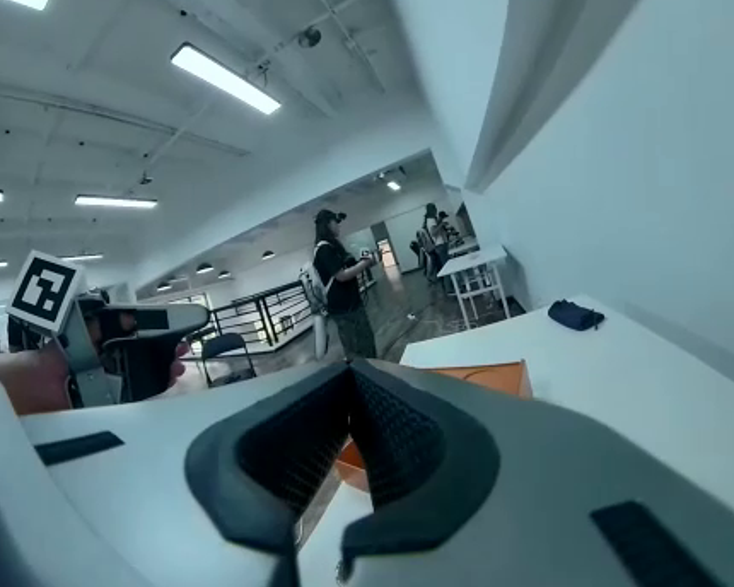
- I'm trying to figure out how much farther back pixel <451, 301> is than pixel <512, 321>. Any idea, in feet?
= 10.1
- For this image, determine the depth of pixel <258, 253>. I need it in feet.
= 16.1
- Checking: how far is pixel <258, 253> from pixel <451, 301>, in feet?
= 12.2
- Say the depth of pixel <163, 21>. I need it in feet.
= 3.2
